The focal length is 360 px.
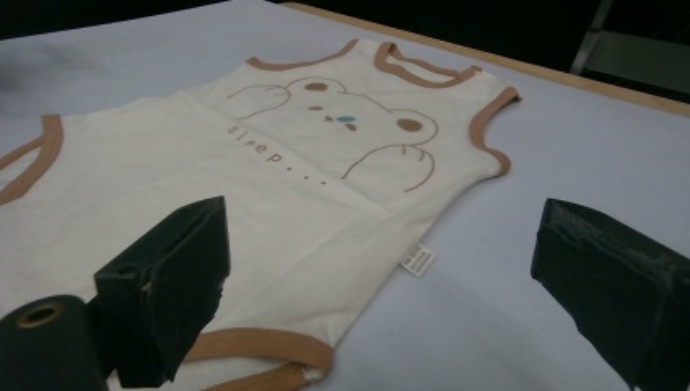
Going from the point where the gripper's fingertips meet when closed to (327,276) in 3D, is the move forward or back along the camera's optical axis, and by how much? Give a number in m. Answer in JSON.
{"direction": "forward", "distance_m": 0.063}

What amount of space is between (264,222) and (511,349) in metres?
0.139

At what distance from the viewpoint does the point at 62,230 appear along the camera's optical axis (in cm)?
19.8

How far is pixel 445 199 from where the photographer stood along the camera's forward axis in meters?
0.219

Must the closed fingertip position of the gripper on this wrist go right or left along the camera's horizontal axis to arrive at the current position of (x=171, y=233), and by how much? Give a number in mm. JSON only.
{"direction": "left", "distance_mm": 41}

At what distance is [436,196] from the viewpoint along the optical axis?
221mm

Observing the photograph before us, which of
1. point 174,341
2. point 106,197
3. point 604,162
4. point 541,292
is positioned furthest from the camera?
point 604,162

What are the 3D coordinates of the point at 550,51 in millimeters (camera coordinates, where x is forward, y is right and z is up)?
(1836, 1079, 750)

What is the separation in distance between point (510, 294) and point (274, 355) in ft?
0.374

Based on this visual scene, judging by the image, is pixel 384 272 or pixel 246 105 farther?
pixel 246 105

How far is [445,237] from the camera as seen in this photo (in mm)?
199

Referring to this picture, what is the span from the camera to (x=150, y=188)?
0.226 m

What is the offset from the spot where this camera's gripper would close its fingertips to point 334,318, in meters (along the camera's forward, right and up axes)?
(0.046, -0.013, -0.049)

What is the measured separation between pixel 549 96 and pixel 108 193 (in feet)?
1.266

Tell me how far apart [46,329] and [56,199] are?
0.216 metres

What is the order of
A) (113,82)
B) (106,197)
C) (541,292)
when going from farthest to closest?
(113,82) > (106,197) > (541,292)

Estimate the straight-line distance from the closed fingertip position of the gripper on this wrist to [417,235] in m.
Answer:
0.092

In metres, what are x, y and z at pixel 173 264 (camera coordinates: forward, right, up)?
(0.061, -0.030, -0.012)

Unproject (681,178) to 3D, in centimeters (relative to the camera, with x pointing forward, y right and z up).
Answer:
(24.6, 23.6, 1.2)

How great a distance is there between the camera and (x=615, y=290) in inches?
2.69

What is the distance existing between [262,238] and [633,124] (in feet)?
1.087

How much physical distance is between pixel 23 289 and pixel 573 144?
36.4 centimetres

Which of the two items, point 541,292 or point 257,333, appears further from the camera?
point 541,292

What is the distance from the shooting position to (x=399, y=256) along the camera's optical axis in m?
0.186

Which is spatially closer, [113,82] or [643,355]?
[643,355]

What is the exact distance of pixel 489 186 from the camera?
23.4 cm

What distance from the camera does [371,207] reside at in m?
0.215
